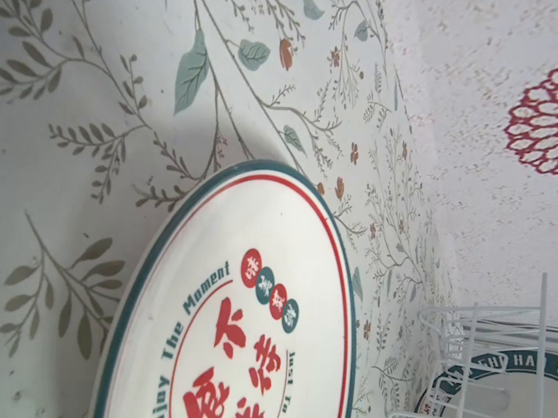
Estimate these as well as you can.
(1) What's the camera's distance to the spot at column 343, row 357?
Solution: about 0.261 meters
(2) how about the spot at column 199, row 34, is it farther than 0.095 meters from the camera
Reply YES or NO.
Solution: YES
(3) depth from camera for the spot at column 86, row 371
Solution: about 0.120 meters
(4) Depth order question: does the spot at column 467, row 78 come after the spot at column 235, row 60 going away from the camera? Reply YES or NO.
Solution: YES
